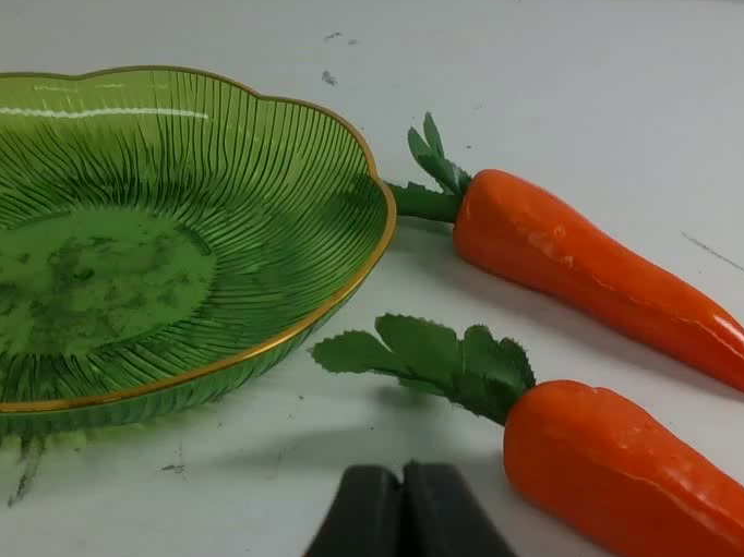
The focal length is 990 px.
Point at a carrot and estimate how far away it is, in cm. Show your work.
Position in the image: (602, 468)
Edges: (610, 550), (679, 439)
Size in pixels = √((679 - 610)² + (550 - 439)²) = 131 px
Physical size ≈ 4.0 cm
Distance = focal length · physical size / size in pixels = 990 · 4.0 / 131 = 30.2 cm
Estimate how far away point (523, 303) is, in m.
0.419
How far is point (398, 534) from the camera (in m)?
0.097
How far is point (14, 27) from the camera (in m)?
0.651
